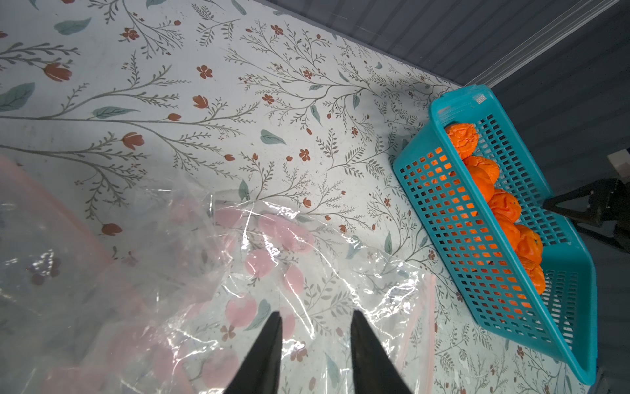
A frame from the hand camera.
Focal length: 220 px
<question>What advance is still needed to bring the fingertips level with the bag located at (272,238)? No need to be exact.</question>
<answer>The along-axis distance from the fingertips to the bag located at (272,238) works out to 12 centimetres.</answer>
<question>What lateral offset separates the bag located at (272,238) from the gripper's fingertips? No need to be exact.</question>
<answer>The lateral offset of the bag located at (272,238) from the gripper fingertips is 4 centimetres to the left.</answer>
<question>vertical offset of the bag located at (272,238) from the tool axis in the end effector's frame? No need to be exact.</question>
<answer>The gripper's vertical error to the bag located at (272,238), expressed in its own frame, is 5 centimetres down.</answer>
